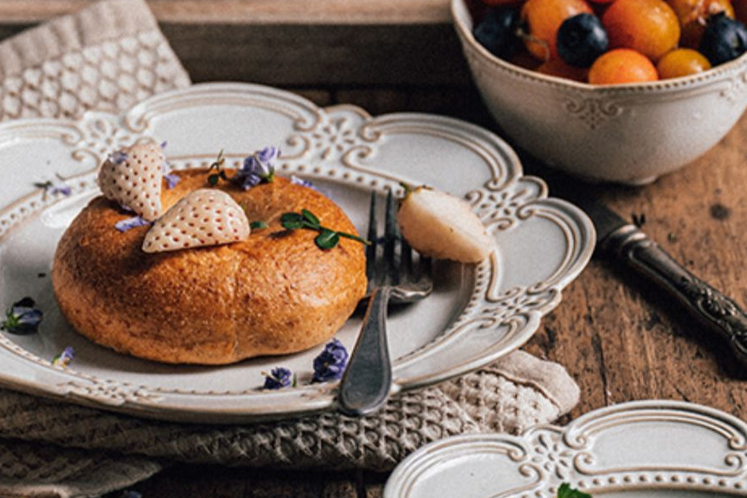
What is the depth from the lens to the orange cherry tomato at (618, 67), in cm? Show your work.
Edges: (587, 75), (656, 69)
True size across the view ≈ 2.8 cm
Size in the image = √((656 − 587)² + (75 − 69)²) = 69 px
Focal length ≈ 3170 px
Distance = focal length × true size ÷ size in the image = 3170 × 2.8 ÷ 69 = 128.6 cm
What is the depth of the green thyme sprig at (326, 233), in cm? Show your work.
Edges: (279, 219), (366, 244)
True size across the view ≈ 3.3 cm
Size in the image = √((366 − 279)² + (244 − 219)²) = 91 px
Distance = focal length × true size ÷ size in the image = 3170 × 3.3 ÷ 91 = 115.0 cm
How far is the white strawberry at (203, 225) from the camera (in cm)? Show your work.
Edges: (143, 240), (250, 228)
True size across the view ≈ 4.0 cm
Size in the image = √((250 − 143)² + (240 − 228)²) = 108 px
Distance = focal length × true size ÷ size in the image = 3170 × 4.0 ÷ 108 = 117.4 cm
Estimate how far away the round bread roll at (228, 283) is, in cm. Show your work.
Edges: (54, 293), (366, 257)
True size across the view ≈ 11.4 cm
Size in the image = √((366 − 54)² + (293 − 257)²) = 314 px
Distance = focal length × true size ÷ size in the image = 3170 × 11.4 ÷ 314 = 115.1 cm
